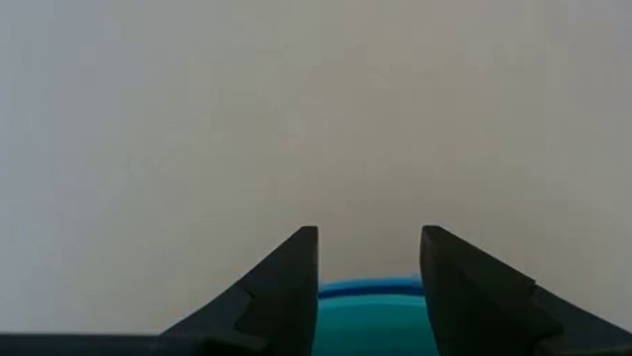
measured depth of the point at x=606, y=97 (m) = 0.195
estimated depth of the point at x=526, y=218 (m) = 0.188
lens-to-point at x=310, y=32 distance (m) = 0.226
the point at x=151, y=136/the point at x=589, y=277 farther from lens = point at x=151, y=136
